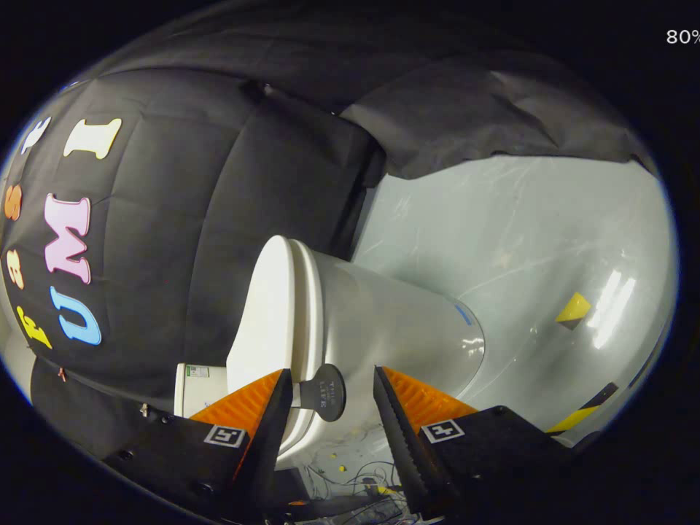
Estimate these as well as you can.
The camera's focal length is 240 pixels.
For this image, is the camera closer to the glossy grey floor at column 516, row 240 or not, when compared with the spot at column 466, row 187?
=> Yes.
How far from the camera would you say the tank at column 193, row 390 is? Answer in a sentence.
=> Seen from the camera, the tank at column 193, row 390 lies at a depth of 380 mm.
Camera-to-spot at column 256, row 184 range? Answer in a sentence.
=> In camera coordinates, the spot at column 256, row 184 has a depth of 623 mm.
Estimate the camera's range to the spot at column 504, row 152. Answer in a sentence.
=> From the lens, the spot at column 504, row 152 is about 365 mm away.
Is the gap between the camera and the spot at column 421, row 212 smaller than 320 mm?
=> No.
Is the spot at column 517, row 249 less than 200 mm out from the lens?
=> No.
